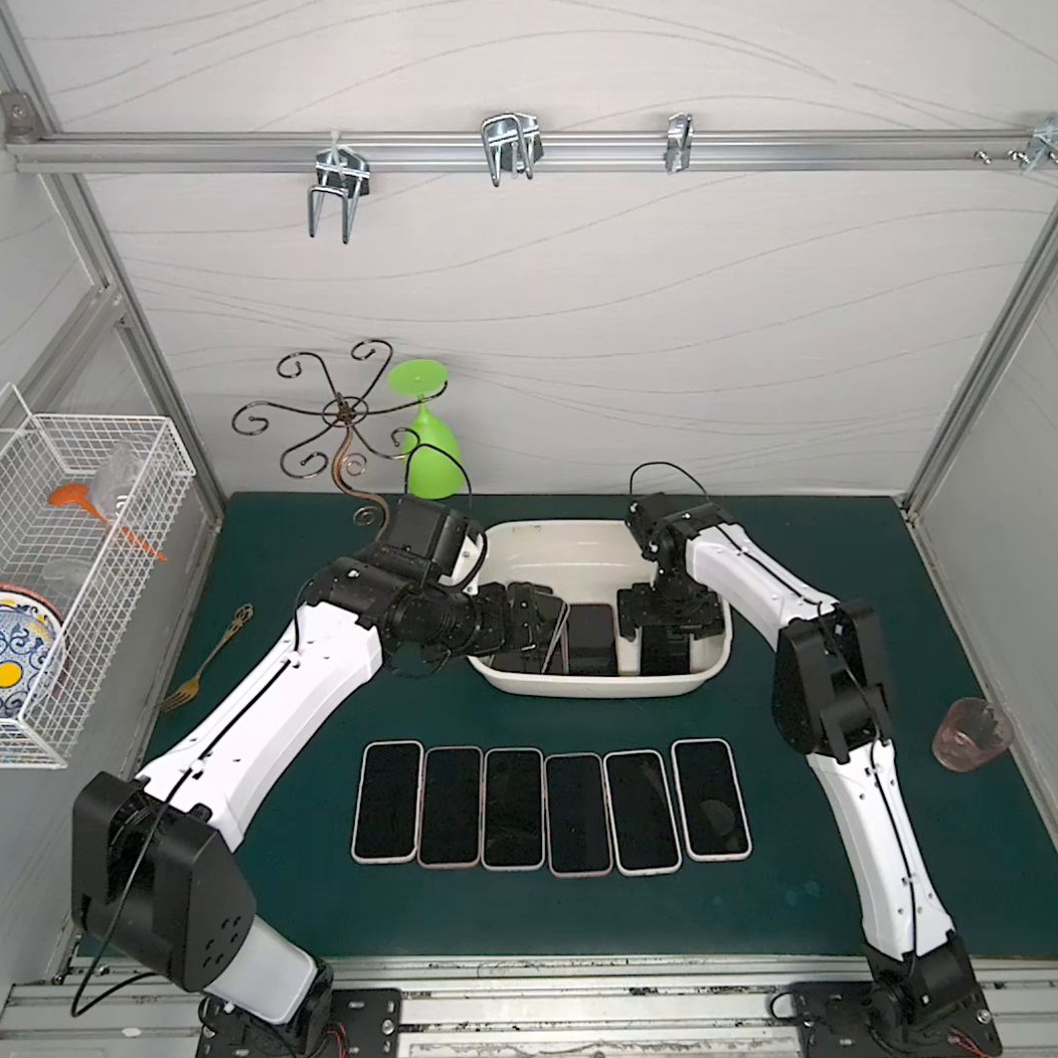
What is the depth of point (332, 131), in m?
0.792
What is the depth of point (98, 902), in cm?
44.7
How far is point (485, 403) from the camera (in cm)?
112.4
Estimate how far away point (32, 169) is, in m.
0.803
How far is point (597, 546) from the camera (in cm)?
113.9
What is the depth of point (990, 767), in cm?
92.3
